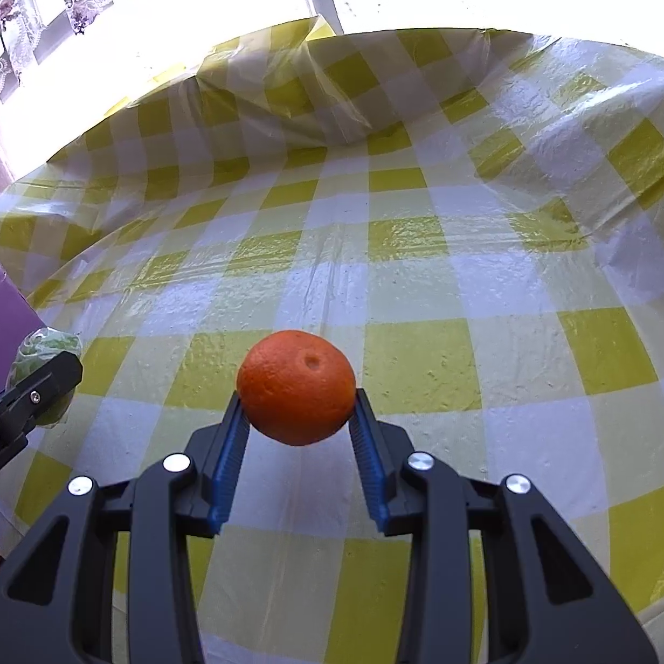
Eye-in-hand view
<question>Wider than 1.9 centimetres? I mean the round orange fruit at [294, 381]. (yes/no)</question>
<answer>yes</answer>
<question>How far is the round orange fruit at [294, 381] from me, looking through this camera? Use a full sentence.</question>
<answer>The round orange fruit at [294, 381] sits 10.0 centimetres from the camera.</answer>
